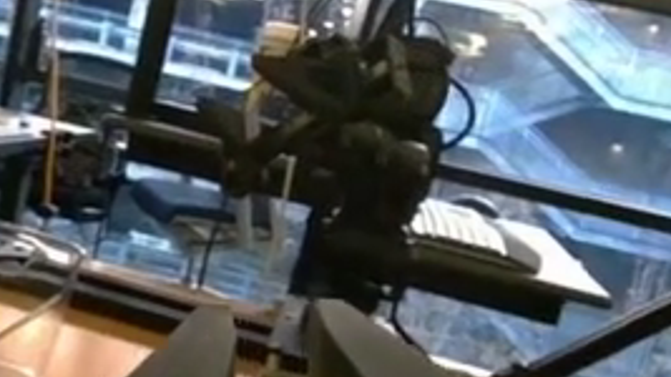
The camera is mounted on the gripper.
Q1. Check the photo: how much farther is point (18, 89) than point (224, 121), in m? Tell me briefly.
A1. Roughly 2.76 m farther from the camera.

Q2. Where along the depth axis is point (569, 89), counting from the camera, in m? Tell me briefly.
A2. Roughly 3.28 m.

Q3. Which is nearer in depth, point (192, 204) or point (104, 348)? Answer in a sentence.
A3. That would be point (104, 348).

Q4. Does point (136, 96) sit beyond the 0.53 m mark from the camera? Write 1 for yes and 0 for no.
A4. 1

